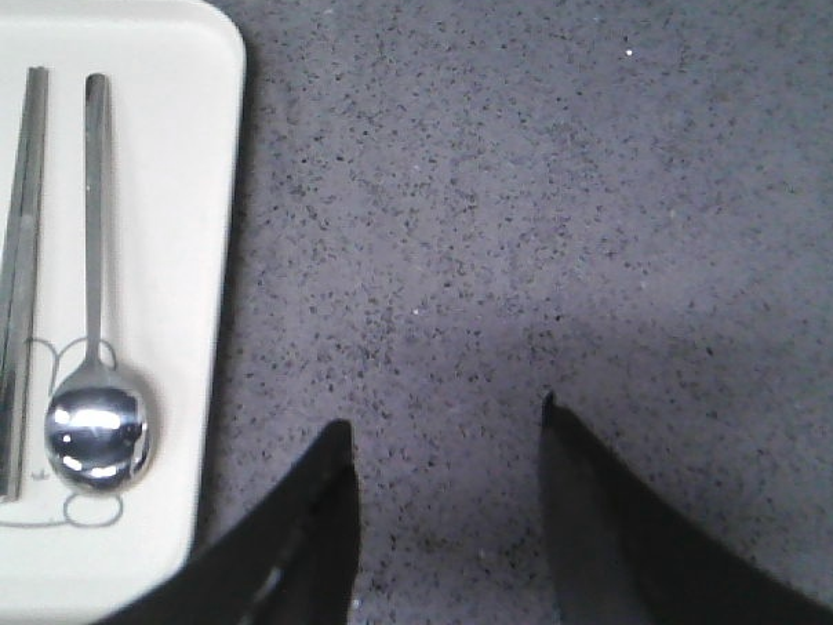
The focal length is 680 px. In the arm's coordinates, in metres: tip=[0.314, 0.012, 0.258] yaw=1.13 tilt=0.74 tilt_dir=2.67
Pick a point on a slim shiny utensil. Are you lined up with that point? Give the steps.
Slim shiny utensil: pixel (22, 224)
Going straight down, the gripper lands at: (443, 511)
Error right in the picture ~ -0.170 m
Error up in the picture ~ 0.113 m
Picture right, in the arm's axes = (cos(yaw), sin(yaw)) = (cos(1.13), sin(1.13)) = (0.427, 0.904)
Picture up, in the arm's axes = (-sin(yaw), cos(yaw)) = (-0.904, 0.427)
Move = error right * picture right + error up * picture up = -0.170 * (0.427, 0.904) + 0.113 * (-0.904, 0.427) = (-0.175, -0.105) m
New position = tip + move = (0.314, 0.012) + (-0.175, -0.105) = (0.139, -0.093) m
Distance to move = sqrt((-0.175)**2 + (-0.105)**2) = 0.204 m
Lined up (within 0.02 m)? 0.204 >= 0.02, so no
